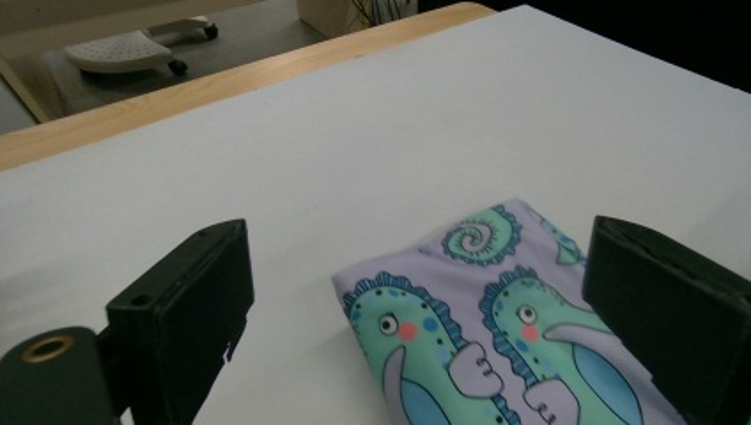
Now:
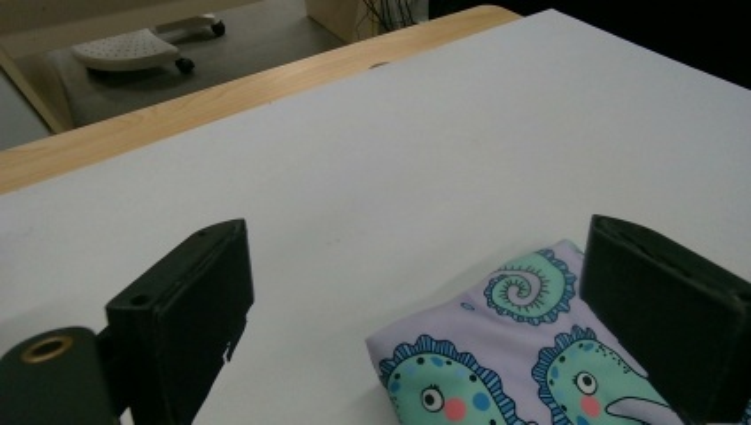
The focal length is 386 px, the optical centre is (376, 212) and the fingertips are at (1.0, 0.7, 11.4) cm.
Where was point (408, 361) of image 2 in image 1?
[368, 293]
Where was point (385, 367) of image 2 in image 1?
[348, 299]
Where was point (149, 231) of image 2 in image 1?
[142, 201]
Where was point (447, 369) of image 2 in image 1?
[402, 299]
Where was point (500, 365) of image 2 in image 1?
[450, 298]
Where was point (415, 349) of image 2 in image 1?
[374, 284]
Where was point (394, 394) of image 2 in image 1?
[355, 322]
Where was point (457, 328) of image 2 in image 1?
[414, 269]
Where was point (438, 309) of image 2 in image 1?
[398, 254]
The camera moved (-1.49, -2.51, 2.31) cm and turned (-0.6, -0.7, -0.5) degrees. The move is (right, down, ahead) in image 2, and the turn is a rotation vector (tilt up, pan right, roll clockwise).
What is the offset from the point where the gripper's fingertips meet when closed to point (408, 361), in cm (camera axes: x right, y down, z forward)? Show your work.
In image 1: (368, 293)
Lens distortion: small
Corrected for the turn = (368, 293) rotated by (0.6, 0.7, 0.5) degrees = (372, 289)
Parallax in y = 289 - 361 = -72 px
Pixels from centre = 289 - 212 = 77 px
Depth = (focal length * move down - pixels from centre * move ahead) / parallax = (386 * (-2.51) - 77 * 2.31) / (-72) = (-968.86 - 177.87) / (-72) = -1146.73 / (-72) = 15.9 cm
Right of the camera = (x - centre x) * depth / focal length = (408 - 376) * 15.9 / 386 = 1.3 cm
Down from the camera = (y - centre y) * depth / focal length = (361 - 212) * 15.9 / 386 = 6.1 cm
Offset = (right, down, depth) - fingertips = (1.3, 6.1, 15.9) - (1.0, 0.7, 11.4) = (0.3, 5.4, 4.5) cm
Would closing now pinch that exact spot? no
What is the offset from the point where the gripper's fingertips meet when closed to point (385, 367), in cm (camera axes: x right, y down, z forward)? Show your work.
In image 1: (348, 299)
Lens distortion: small
Corrected for the turn = (348, 299) rotated by (0.6, 0.7, 0.5) degrees = (352, 294)
Parallax in y = 294 - 367 = -73 px
Pixels from centre = 294 - 212 = 82 px
Depth = (focal length * move down - pixels from centre * move ahead) / parallax = (386 * (-2.51) - 82 * 2.31) / (-73) = (-968.86 - 189.42) / (-73) = -1158.28 / (-73) = 15.9 cm
Right of the camera = (x - centre x) * depth / focal length = (385 - 376) * 15.9 / 386 = 0.4 cm
Down from the camera = (y - centre y) * depth / focal length = (367 - 212) * 15.9 / 386 = 6.4 cm
Offset = (right, down, depth) - fingertips = (0.4, 6.4, 15.9) - (1.0, 0.7, 11.4) = (-0.6, 5.7, 4.5) cm
Would closing now pinch that exact spot? no
